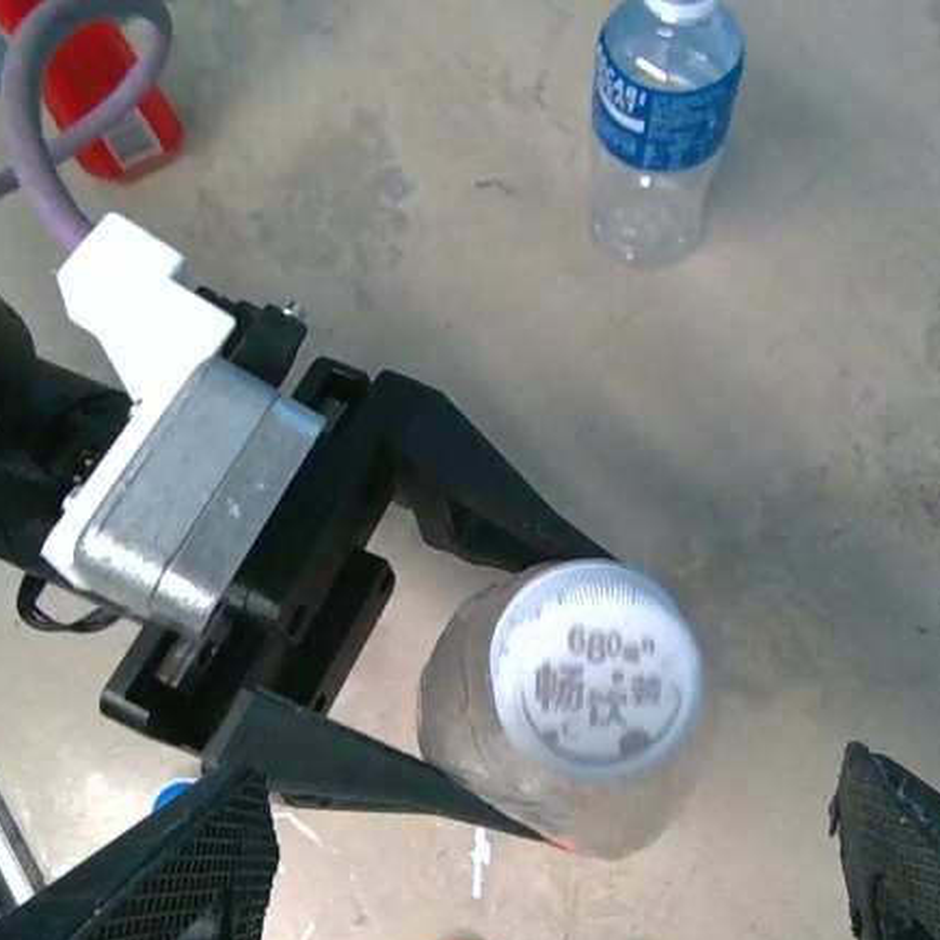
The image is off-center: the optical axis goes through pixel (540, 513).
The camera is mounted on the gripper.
Please report the offset of the blue-label bottle from the fingertips as a signed x, y, z triple in m along the camera axes x right, y down, z forward. Answer: [0.052, -0.201, 0.265]
